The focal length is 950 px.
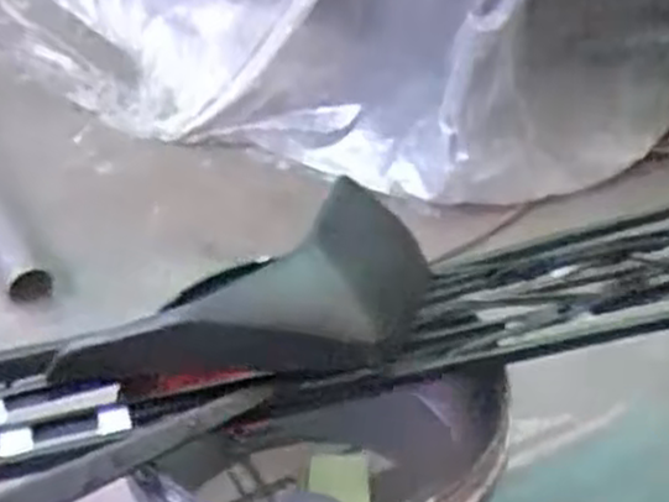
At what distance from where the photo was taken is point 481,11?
3.851ft

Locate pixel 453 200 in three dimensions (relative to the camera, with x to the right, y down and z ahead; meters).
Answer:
(0.174, -0.073, 1.394)

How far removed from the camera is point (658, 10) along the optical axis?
1.282 metres

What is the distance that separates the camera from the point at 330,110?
1.417 meters

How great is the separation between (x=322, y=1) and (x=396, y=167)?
0.255 metres

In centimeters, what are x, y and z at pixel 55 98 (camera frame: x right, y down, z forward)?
(-44.2, -24.1, 152.1)

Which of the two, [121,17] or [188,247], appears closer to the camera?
[188,247]

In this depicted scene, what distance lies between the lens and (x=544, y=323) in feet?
2.496

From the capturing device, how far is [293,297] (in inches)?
26.73

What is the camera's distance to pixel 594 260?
848 millimetres

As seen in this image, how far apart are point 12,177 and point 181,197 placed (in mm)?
316

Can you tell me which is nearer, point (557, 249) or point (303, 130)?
point (557, 249)

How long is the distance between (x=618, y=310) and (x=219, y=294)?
1.096 feet

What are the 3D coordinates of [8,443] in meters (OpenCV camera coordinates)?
(-0.224, 0.132, 0.660)

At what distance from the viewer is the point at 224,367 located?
0.685 metres

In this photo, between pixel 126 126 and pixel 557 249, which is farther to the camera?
pixel 126 126

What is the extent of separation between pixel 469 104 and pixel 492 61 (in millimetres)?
67

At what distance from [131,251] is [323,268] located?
777 millimetres

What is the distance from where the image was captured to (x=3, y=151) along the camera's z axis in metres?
1.553

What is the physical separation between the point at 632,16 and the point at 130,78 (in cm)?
76.9

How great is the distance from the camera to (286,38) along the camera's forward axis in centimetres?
139.4

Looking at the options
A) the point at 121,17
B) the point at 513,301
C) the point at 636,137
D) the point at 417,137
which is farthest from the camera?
the point at 121,17

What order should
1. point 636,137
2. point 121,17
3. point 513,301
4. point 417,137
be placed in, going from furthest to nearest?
point 121,17 > point 636,137 > point 417,137 > point 513,301
